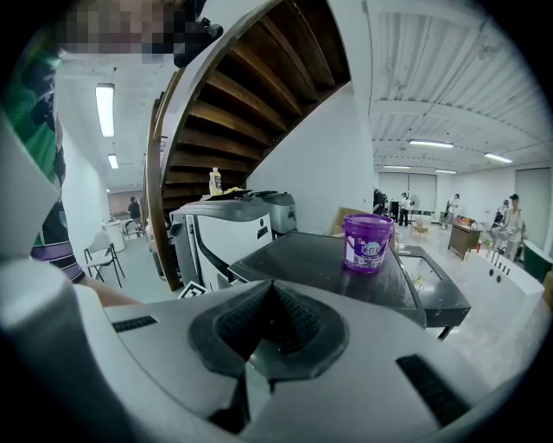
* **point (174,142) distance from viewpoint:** 89.6 cm
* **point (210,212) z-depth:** 67.3 cm
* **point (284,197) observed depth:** 142.8 cm
